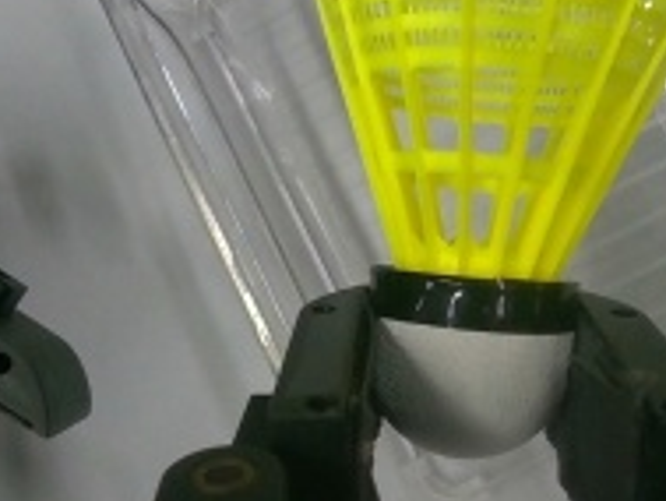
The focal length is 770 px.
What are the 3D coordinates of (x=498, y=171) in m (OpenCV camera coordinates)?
(0.017, -0.008, 0.078)

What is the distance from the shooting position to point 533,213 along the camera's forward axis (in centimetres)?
7.7

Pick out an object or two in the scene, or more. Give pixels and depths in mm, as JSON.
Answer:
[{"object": "yellow plastic shuttlecock", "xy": [509, 104], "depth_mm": 75}]

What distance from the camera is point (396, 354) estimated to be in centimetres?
8.2

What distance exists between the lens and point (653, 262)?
0.182 meters

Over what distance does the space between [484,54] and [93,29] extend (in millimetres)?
178

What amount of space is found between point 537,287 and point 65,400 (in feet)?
0.247

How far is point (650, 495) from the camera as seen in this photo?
65mm

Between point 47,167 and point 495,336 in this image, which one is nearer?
point 495,336

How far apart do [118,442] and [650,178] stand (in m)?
0.153

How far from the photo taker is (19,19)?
23.2 cm

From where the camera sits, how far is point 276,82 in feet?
0.692

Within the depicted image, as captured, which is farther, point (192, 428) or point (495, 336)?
point (192, 428)

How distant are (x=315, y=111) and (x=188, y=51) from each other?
0.133 ft

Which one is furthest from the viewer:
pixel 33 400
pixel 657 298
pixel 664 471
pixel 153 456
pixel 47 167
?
pixel 47 167

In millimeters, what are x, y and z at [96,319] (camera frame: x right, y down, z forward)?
(-63, 19, 211)

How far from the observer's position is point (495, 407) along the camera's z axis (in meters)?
0.082

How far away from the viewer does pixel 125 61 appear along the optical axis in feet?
0.729
